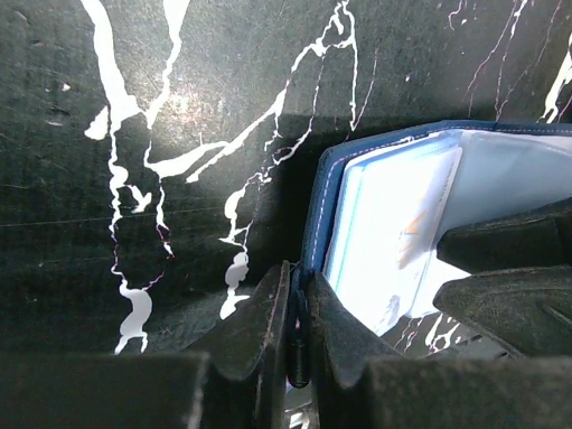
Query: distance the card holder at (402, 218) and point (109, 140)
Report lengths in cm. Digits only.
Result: 10.5
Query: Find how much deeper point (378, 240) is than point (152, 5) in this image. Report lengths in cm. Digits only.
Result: 6.2
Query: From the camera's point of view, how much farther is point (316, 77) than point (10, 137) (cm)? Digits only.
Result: 3.5
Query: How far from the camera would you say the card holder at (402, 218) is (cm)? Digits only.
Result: 16.2
